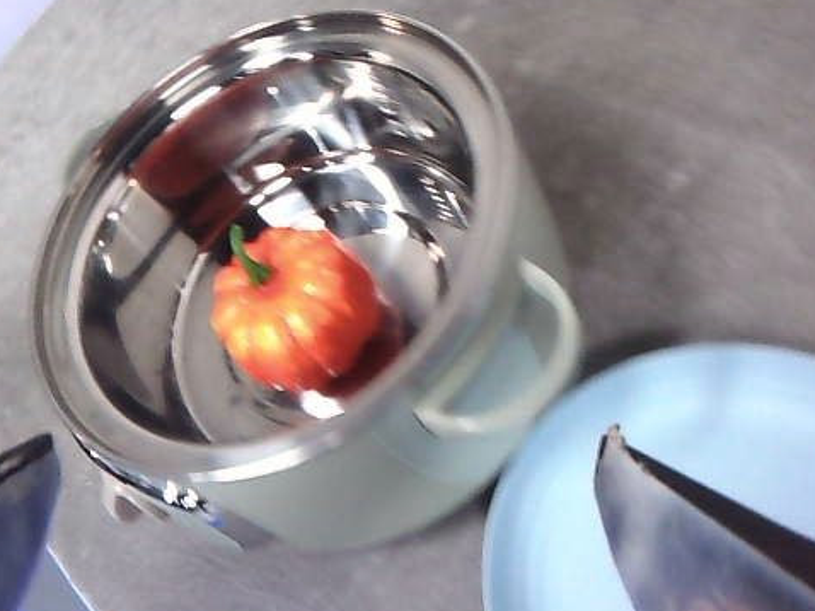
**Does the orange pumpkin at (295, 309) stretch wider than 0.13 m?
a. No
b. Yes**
a

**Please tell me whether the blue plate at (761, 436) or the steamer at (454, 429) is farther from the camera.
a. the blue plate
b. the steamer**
a

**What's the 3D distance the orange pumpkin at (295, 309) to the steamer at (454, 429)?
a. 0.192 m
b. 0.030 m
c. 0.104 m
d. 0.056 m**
c

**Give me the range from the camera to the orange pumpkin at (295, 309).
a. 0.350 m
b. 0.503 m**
a

